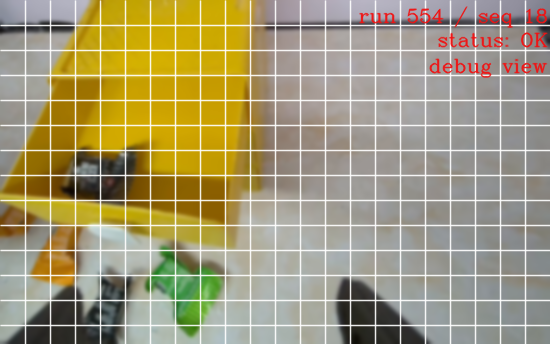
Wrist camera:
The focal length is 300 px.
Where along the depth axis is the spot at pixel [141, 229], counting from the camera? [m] 0.225
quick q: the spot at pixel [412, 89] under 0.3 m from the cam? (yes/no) no
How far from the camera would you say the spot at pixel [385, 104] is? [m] 0.490
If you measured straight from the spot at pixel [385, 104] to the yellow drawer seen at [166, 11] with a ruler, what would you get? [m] 0.352
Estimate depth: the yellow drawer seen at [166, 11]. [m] 0.272
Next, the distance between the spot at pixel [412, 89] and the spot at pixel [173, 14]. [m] 0.383
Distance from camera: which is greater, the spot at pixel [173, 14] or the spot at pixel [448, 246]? spot at pixel [448, 246]
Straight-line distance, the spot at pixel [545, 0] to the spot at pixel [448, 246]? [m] 0.448
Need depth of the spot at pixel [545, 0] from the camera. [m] 0.562
